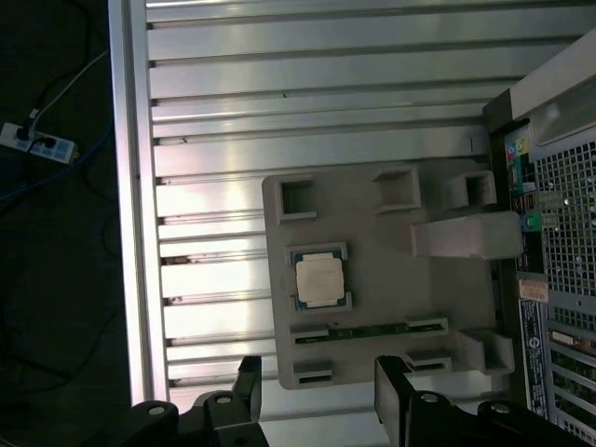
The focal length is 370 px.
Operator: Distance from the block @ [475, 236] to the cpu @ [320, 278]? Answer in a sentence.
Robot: Between the cpu @ [320, 278] and the block @ [475, 236], the distance is 6.0 inches.
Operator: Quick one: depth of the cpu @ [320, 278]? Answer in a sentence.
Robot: Seen from the camera, the cpu @ [320, 278] lies at a depth of 13.5 inches.
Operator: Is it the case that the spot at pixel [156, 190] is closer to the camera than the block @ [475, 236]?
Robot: no
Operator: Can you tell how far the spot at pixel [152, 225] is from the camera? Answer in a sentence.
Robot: The z-distance from the camera to the spot at pixel [152, 225] is 14.2 inches.
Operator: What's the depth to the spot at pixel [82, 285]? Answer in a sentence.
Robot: The spot at pixel [82, 285] lies at roughly 45.4 inches from the camera.
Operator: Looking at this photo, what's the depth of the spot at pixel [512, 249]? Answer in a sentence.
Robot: Looking through the camera, the spot at pixel [512, 249] is about 8.8 inches away.
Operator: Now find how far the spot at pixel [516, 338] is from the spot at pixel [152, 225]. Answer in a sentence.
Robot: distance from the spot at pixel [152, 225] to the spot at pixel [516, 338] is roughly 14.5 inches
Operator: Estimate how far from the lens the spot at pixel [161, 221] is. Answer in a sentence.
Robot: Measured from the camera, the spot at pixel [161, 221] is 14.4 inches away.
